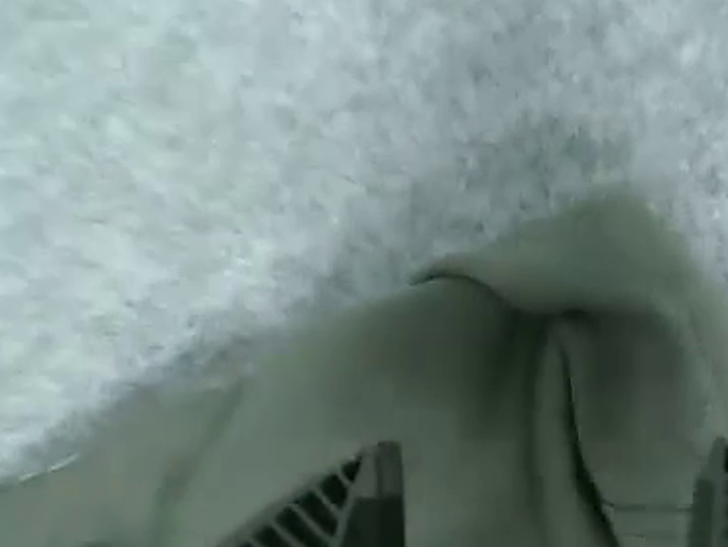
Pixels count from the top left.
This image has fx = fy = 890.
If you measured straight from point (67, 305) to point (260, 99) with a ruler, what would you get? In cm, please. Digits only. 8.7
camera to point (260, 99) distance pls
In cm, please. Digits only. 28.7
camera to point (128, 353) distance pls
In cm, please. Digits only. 27.9
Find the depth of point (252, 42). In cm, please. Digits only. 29.2
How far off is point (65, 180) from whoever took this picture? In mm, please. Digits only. 293
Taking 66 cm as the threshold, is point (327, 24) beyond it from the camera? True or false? false
